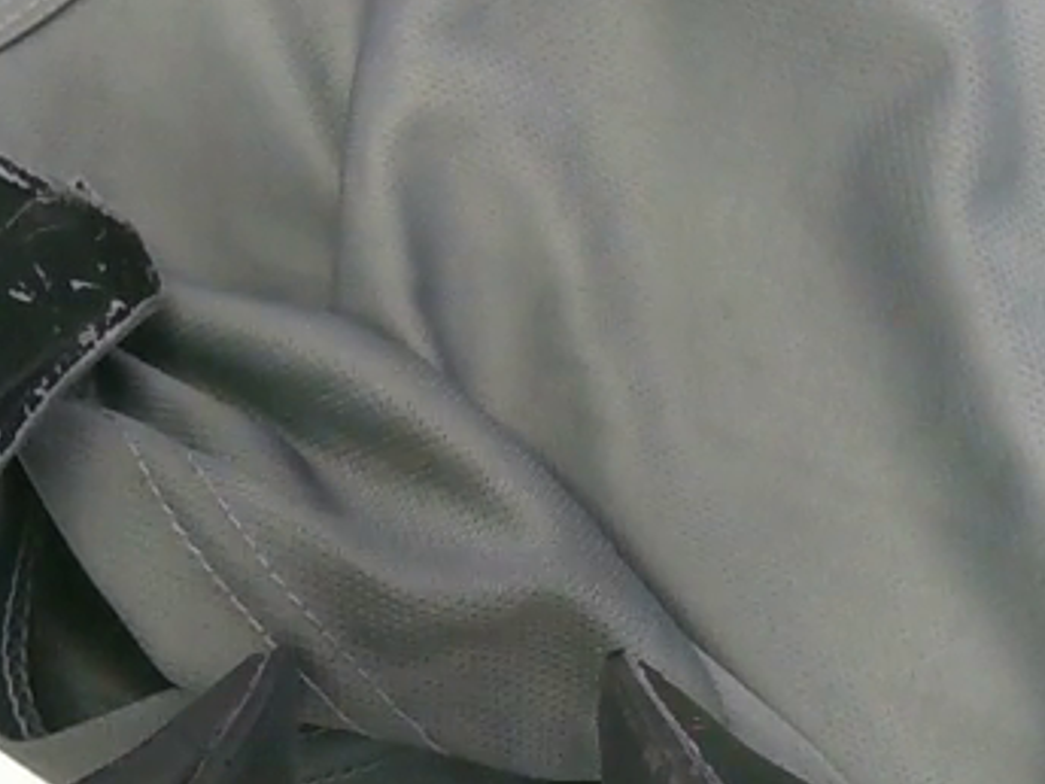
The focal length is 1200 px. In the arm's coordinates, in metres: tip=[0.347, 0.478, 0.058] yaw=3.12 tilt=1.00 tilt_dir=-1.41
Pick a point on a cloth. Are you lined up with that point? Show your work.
Cloth: at (791, 247)
Spot straight below the gripper: (464, 683)
Offset right in the image ≈ 0.044 m
Offset up in the image ≈ 0.064 m
Image right, in the arm's axes = (cos(yaw), sin(yaw)) = (cos(3.12), sin(3.12)) = (-1.000, 0.022)
Image up, in the arm's axes = (-sin(yaw), cos(yaw)) = (-0.022, -1.000)
Move = offset right · image right + offset up · image up = 0.044 · (-1.000, 0.022) + 0.064 · (-0.022, -1.000) = (-0.045, -0.063) m
New position = tip + move = (0.347, 0.478) + (-0.045, -0.063) = (0.302, 0.415) m
Distance to move = √((-0.045)² + (-0.063)²) = 0.077 m
Lined up (within 0.02 m)? 0.077 ≥ 0.02, so no
